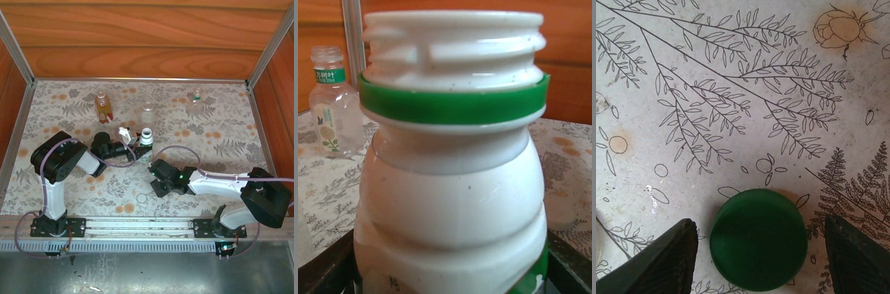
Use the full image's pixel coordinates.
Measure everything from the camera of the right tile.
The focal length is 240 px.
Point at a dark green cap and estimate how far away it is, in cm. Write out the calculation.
Pixel: (758, 239)
Edges: (713, 226), (806, 255)
Apparent size = √((806 − 713)² + (255 − 226)²) = 97 px
Physical size ≈ 3.9 cm
Distance = focal length × physical size ÷ apparent size = 240 × 3.9 ÷ 97 = 9.6 cm
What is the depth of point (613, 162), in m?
0.105
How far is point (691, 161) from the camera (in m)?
0.104
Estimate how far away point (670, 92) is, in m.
0.103
